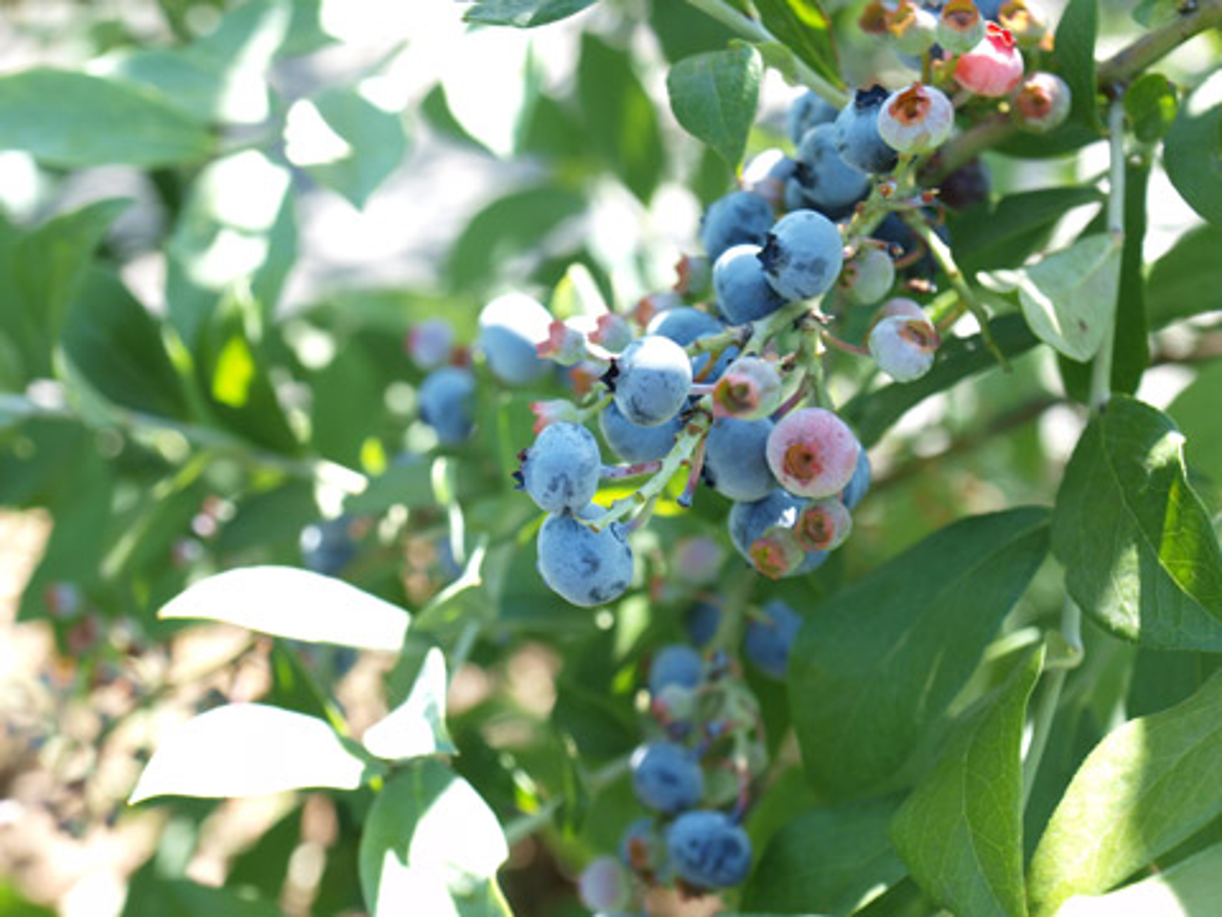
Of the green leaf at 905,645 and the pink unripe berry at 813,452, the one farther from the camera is the green leaf.
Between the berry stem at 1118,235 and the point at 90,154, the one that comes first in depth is the berry stem at 1118,235.
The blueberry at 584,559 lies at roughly 29 cm from the camera.
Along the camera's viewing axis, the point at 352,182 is 38 cm out.
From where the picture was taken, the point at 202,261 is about 45 cm away.
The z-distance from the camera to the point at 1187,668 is 35 cm.
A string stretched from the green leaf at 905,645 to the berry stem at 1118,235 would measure 7 cm.
